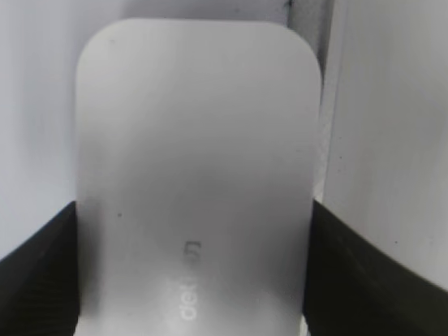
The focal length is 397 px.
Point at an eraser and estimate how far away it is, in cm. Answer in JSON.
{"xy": [196, 165], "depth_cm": 9.8}
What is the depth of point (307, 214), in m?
0.103
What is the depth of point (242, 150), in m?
0.098
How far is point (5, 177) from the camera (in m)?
0.152
